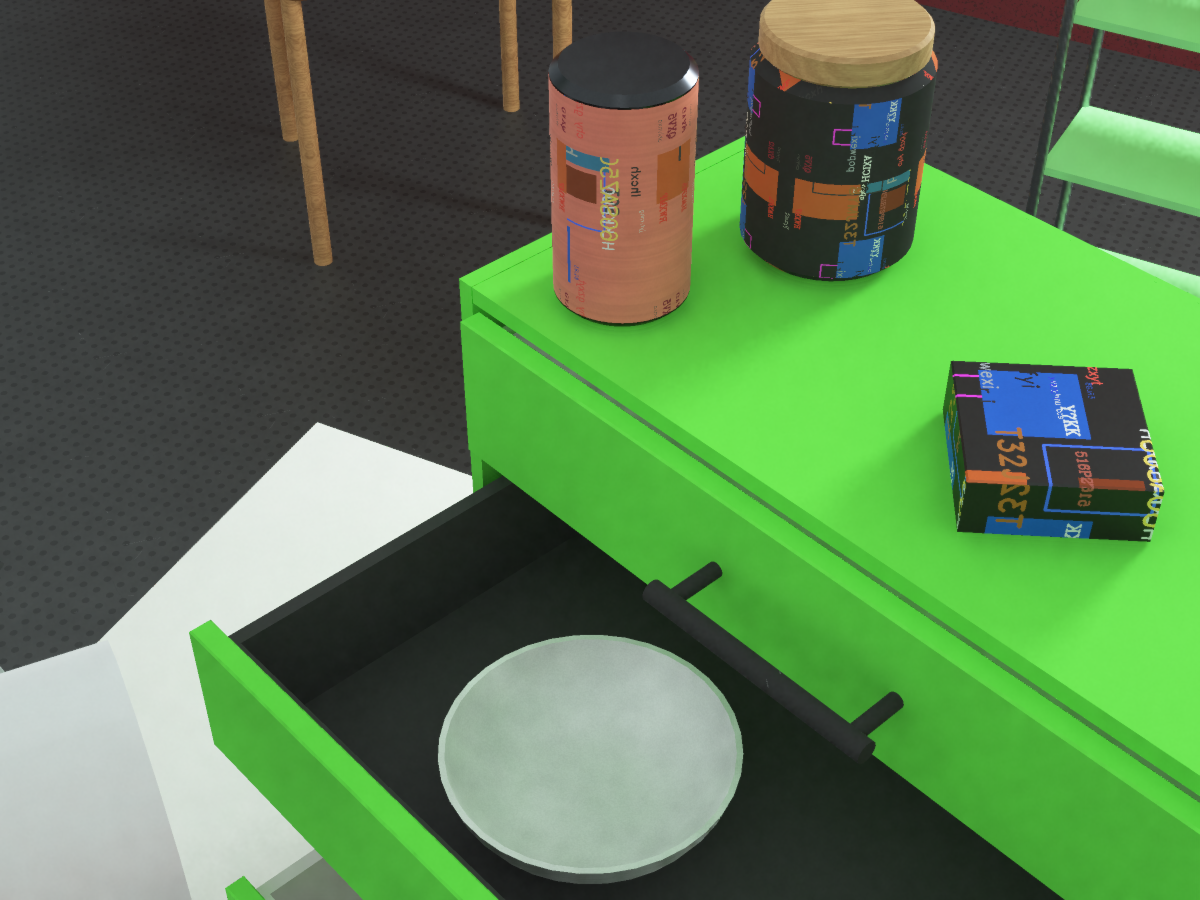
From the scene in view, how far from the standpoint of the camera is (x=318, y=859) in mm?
955

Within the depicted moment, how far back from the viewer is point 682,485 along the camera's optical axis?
0.748 meters

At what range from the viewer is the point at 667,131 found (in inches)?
29.18

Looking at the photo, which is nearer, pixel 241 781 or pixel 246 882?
pixel 246 882

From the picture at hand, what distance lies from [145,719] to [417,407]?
123.1 cm

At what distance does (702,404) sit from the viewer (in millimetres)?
763

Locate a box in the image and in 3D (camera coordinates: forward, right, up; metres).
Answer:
(1050, 452), at (0.694, 0.182, -0.001)

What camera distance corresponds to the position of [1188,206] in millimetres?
1980

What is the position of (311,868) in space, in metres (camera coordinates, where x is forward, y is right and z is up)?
(0.953, -0.160, -0.233)

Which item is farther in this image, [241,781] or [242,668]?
[241,781]

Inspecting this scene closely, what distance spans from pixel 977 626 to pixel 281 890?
46.2cm

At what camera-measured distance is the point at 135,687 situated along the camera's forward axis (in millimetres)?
1155

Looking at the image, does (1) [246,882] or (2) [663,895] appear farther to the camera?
(1) [246,882]

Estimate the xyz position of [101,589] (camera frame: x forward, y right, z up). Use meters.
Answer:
(2.075, -0.603, -0.169)

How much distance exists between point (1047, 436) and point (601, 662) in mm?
265

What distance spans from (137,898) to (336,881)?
51.9cm

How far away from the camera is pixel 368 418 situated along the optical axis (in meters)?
2.322

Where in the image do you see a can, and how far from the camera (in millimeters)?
(622, 176), 749 millimeters

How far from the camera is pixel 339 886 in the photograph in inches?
38.63
